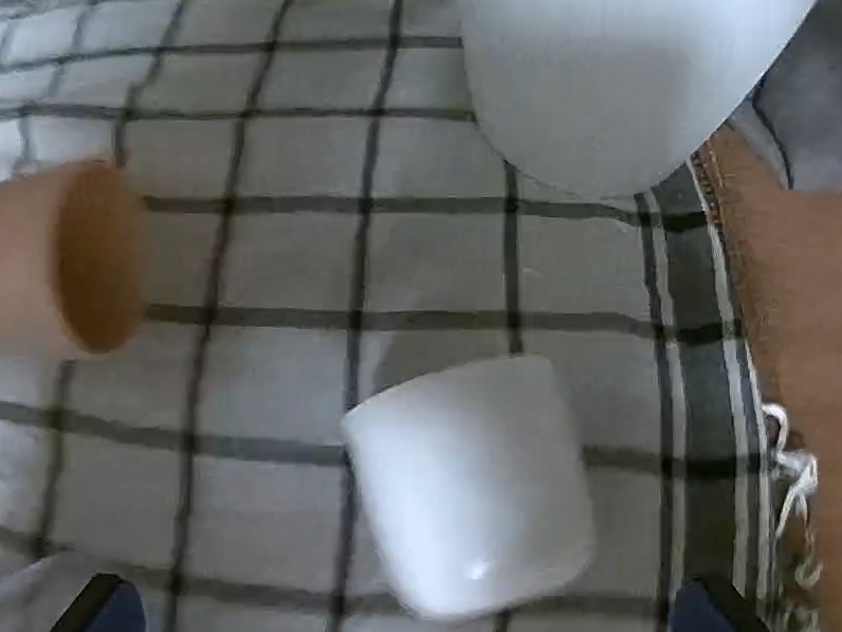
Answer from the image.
1. Turning the image 90 degrees counterclockwise, in which half would the pink cup at column 6, row 274 land, bottom or top?
bottom
2. Drawing a vertical line through the white cup at column 472, row 486, how many of the green plant and the white cup at column 472, row 486 lie strictly to its right in the picture: one or none?
one
3. Would a coin placed midway between the white cup at column 472, row 486 and the green plant be on the left of the green plant in the photo?
yes
